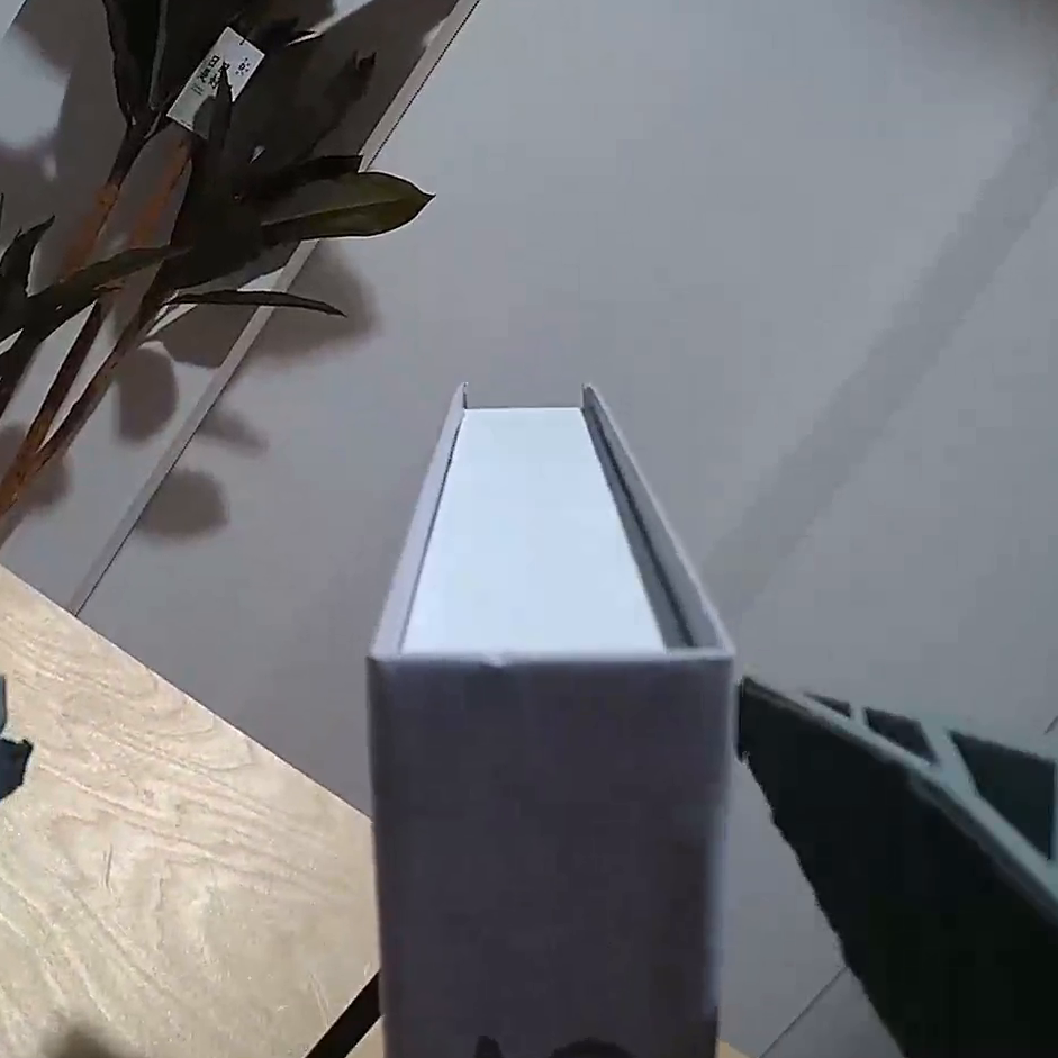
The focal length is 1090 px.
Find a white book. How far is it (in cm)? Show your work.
Pixel: (553, 689)
Edges: (381, 947), (719, 947)
Apparent size = 719 - 381 = 338 px
Actual size ~ 2.8 cm
Depth = focal length * actual size / apparent size = 1090 * 2.8 / 338 = 9.0 cm
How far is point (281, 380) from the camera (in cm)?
168.8
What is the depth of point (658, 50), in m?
1.583
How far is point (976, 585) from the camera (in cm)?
148.6
